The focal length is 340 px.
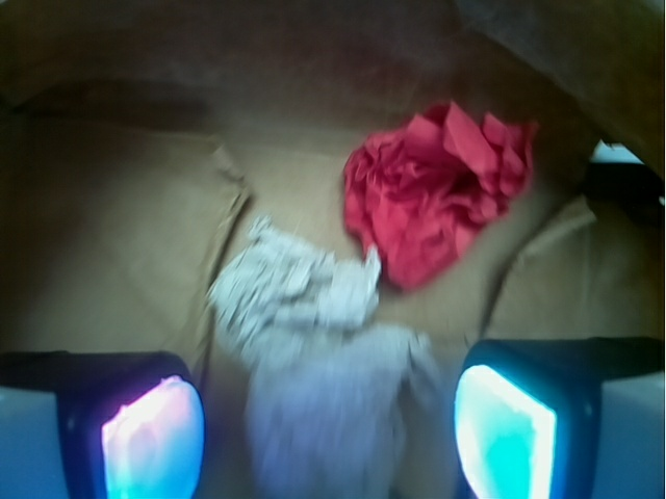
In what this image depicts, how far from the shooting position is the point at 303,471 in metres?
0.078

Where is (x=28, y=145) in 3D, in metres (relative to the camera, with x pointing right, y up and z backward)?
(-0.110, 0.042, -0.121)

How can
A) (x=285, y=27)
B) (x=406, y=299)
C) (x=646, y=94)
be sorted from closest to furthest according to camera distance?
(x=646, y=94) → (x=285, y=27) → (x=406, y=299)

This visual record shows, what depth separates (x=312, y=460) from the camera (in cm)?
7.9

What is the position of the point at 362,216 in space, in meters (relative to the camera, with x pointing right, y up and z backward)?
(0.016, 0.013, -0.120)

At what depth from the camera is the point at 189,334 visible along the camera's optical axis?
12.2cm

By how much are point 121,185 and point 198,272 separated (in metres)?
0.044

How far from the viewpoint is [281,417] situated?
0.079 metres

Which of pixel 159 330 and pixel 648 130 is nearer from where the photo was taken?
pixel 648 130

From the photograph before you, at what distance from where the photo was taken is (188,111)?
128 mm

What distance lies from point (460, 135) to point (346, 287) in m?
0.051

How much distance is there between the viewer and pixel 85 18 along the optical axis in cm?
9.0

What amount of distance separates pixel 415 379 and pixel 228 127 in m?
0.112

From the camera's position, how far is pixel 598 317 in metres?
0.136

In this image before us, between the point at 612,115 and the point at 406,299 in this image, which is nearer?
the point at 612,115

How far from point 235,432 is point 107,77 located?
136 mm

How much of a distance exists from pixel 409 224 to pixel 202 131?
0.274 ft

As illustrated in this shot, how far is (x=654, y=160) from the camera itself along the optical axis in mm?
90

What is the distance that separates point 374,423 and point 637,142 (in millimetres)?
111

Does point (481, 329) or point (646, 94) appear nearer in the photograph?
point (646, 94)

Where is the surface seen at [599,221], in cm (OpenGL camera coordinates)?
(11.9, 1.4, -13.6)

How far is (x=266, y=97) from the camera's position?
0.129 meters

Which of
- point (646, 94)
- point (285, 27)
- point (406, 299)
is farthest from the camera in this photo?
point (406, 299)
